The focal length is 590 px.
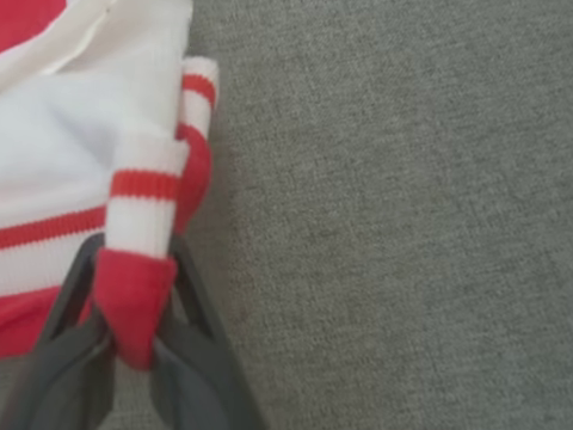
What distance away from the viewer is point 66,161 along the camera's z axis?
11.4cm

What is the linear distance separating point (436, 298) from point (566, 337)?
0.025 metres

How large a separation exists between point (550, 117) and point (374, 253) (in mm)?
54

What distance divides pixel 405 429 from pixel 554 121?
79mm

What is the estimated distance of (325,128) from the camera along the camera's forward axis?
15.5 centimetres

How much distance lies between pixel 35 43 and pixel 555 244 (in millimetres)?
124

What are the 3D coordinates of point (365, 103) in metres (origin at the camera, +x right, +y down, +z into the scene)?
(0.020, -0.029, 0.158)

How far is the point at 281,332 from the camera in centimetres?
13.6

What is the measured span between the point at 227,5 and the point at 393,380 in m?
0.111

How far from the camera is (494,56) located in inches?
6.34

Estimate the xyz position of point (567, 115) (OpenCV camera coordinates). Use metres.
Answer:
(0.064, -0.024, 0.153)

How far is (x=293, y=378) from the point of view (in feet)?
0.435

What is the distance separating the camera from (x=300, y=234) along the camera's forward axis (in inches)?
5.70

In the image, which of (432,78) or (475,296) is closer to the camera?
(475,296)

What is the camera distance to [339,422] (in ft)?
0.425

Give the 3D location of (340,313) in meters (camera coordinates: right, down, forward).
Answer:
(0.011, 0.022, 0.137)

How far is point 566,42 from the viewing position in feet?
0.532

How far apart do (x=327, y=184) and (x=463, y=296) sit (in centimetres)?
3.9

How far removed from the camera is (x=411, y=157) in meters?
0.151
